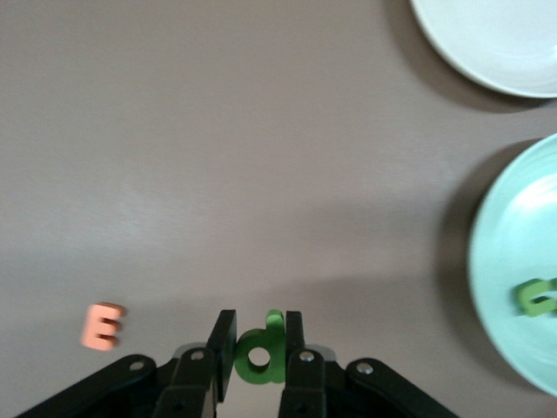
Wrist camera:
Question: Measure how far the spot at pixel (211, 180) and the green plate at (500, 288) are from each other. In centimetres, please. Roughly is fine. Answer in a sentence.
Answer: Going straight from the spot at pixel (211, 180) to the green plate at (500, 288) covers 23 cm.

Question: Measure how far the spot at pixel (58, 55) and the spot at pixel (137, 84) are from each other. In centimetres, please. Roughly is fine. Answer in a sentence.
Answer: Going straight from the spot at pixel (58, 55) to the spot at pixel (137, 84) covers 6 cm.

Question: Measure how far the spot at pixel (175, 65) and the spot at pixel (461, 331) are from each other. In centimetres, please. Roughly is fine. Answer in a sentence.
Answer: Going straight from the spot at pixel (175, 65) to the spot at pixel (461, 331) covers 30 cm.

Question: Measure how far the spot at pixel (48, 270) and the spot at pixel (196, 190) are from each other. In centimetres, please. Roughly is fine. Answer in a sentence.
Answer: Going straight from the spot at pixel (48, 270) to the spot at pixel (196, 190) covers 13 cm.

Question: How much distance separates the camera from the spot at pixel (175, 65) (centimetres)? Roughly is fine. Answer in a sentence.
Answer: The image puts the spot at pixel (175, 65) at a depth of 25 cm.

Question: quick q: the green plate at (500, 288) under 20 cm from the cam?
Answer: No.

